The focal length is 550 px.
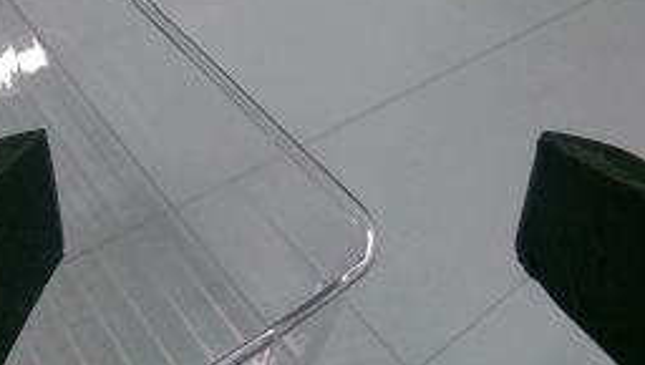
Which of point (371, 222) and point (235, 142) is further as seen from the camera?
point (235, 142)

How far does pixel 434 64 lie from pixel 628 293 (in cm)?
20.6

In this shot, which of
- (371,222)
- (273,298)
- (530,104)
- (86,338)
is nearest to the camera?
(86,338)

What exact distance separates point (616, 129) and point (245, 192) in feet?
0.57

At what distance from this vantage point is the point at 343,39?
275mm

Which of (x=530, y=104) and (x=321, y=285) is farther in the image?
(x=530, y=104)

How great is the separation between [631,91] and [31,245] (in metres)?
0.29

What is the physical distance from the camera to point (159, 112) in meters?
0.22

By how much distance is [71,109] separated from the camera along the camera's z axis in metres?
0.21

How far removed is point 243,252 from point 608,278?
11.9cm

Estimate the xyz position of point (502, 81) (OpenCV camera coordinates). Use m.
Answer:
(0.084, -0.047, 0.273)

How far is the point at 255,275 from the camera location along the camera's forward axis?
17.6 centimetres

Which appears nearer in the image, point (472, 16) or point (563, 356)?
point (563, 356)

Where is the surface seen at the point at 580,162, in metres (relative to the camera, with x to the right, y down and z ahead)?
(0.039, -0.003, 0.088)

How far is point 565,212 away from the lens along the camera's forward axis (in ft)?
0.30

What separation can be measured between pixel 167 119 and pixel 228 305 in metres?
0.09

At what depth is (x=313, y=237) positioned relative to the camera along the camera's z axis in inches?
7.50

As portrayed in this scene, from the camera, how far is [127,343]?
152 mm

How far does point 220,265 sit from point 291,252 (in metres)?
0.02

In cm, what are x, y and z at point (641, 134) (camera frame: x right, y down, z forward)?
(14.1, -2.1, 26.5)

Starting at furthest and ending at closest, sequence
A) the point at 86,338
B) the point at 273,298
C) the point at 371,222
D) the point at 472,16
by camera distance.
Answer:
the point at 472,16 → the point at 371,222 → the point at 273,298 → the point at 86,338

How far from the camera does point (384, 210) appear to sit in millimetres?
206

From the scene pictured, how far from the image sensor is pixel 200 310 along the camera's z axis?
0.16 m
